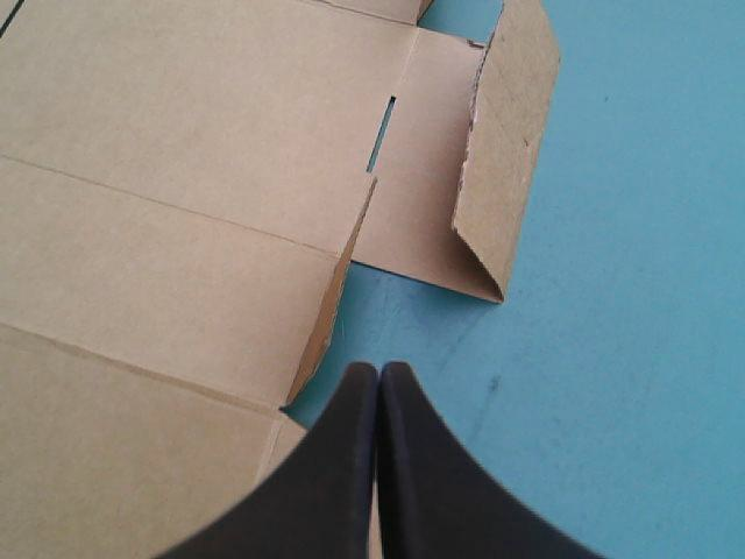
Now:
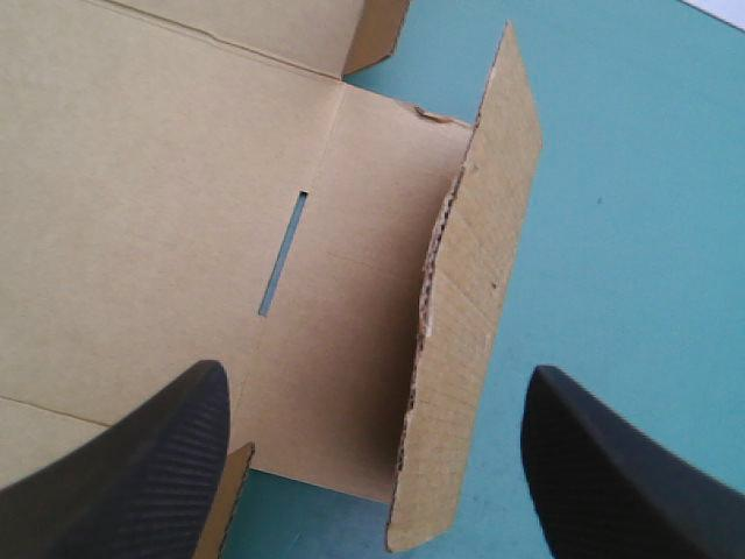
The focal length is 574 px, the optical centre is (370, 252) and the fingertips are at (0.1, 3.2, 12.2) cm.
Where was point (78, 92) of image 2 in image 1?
[248, 42]
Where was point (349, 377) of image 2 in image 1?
[429, 211]
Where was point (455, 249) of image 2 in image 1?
[492, 86]
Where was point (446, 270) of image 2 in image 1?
[486, 95]
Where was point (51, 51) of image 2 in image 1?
[231, 18]
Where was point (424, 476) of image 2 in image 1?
[477, 213]
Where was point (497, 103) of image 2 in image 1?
[516, 1]
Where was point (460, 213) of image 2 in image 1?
[494, 63]
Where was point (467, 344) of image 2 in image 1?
[505, 163]
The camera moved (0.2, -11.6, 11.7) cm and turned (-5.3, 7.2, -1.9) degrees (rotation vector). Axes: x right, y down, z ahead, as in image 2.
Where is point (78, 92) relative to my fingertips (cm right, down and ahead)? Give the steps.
Match in image 1: (248, 42)
Lens distortion: small
Without the rotation = (248, 42) rotated by (5.3, -7.2, 1.9) degrees = (172, -35)
Disparity in y = -35 - 92 = -127 px
Pixels from centre = -35 - 252 = -287 px
Depth = (focal length × move down - pixels from centre × move ahead) / disparity = (574 × (-11.6) - (-287) × 11.7) / (-127) = (-6658.4 - (-3357.9)) / (-127) = -3300.5 / (-127) = 26.0 cm
Right of the camera = (x - centre x) × depth / focal length = (78 - 370) × 26.0 / 574 = -13.2 cm
Down from the camera = (y - centre y) × depth / focal length = (92 - 252) × 26.0 / 574 = -7.2 cm
From the fingertips = (right, down, depth) - fingertips = (-13.2, -7.2, 26.0) - (0.1, 3.2, 12.2) = (-13.3, -10.4, 13.8) cm
Is that point where the fingertips would close? no
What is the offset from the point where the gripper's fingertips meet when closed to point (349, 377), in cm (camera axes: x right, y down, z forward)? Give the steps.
Match in image 1: (429, 211)
Lens distortion: small
Without the rotation = (429, 211) rotated by (5.3, -7.2, 1.9) degrees = (359, 158)
Disparity in y = 158 - 377 = -219 px
Pixels from centre = 158 - 252 = -94 px
Depth = (focal length × move down - pixels from centre × move ahead) / disparity = (574 × (-11.6) - (-94) × 11.7) / (-219) = (-6658.4 - (-1099.8)) / (-219) = -5558.6 / (-219) = 25.4 cm
Right of the camera = (x - centre x) × depth / focal length = (349 - 370) × 25.4 / 574 = -0.9 cm
Down from the camera = (y - centre y) × depth / focal length = (377 - 252) × 25.4 / 574 = 5.5 cm
From the fingertips = (right, down, depth) - fingertips = (-0.9, 5.5, 25.4) - (0.1, 3.2, 12.2) = (-1.0, 2.3, 13.2) cm
Is that point where the fingertips would close? no
